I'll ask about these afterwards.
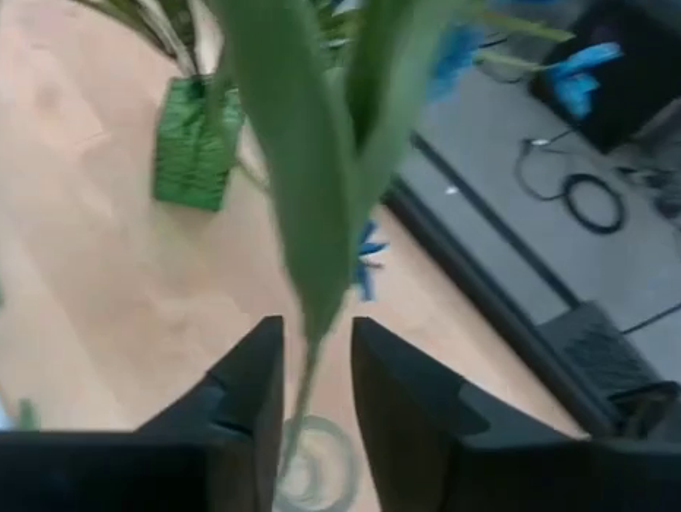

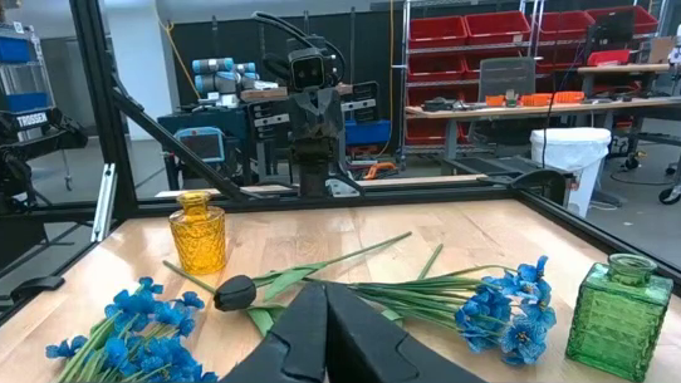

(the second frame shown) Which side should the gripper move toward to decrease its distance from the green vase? right
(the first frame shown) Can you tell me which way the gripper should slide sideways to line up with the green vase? left
